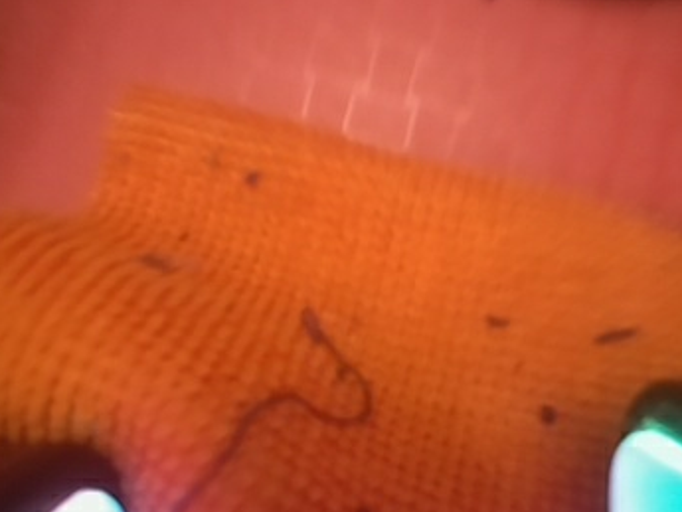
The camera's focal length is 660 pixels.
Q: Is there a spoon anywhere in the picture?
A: No, there is no spoon in view.
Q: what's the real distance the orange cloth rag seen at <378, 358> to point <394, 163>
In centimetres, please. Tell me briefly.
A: Estimated: 3.0 centimetres.
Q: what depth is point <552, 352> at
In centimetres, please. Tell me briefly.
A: 9.5 centimetres.
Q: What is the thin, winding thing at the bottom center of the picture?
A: It looks like a dark, curved strand, such as a piece of thread or string.
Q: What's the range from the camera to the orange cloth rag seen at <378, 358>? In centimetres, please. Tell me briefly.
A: The orange cloth rag seen at <378, 358> sits about 9.5 centimetres away.
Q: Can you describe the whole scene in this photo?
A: A blurry close-up shows an orange, ribbed or woven-looking cloth with several small dark specks and a thin, curving dark strand on it. Behind it is a pinkish-red surface with a few pale lines. Dark shapes with bright, bluish-green and white areas show at the bottom corners.
